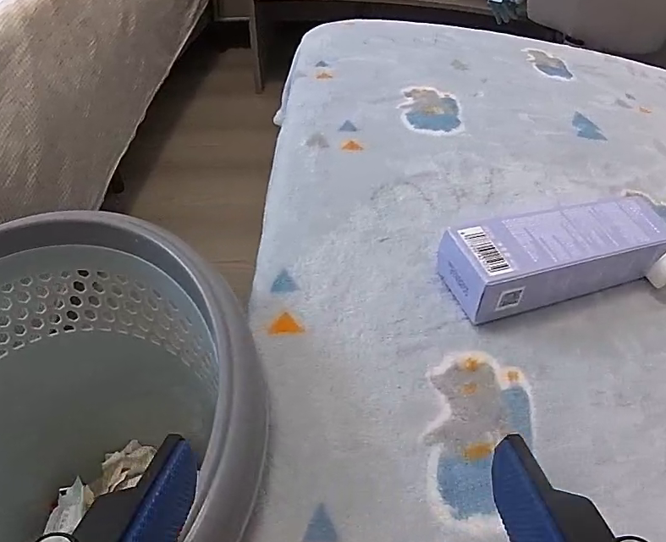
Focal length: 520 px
Prompt: Work out how far point [139, 302] is from the camera's viewpoint. Give it in millimetres.
Response: I'd say 297 millimetres.

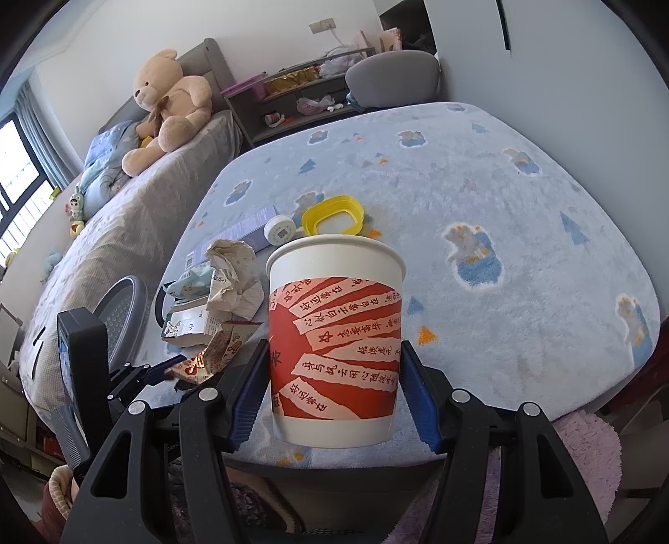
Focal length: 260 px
Prompt: Work out how far point [282, 97] is from the camera's viewpoint. Give it in millimetres.
Response: I'd say 1290 millimetres.

